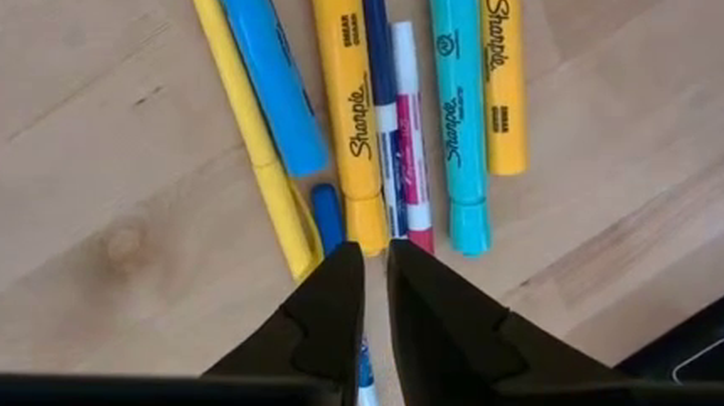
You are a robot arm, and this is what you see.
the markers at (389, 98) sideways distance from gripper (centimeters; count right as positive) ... 2.3
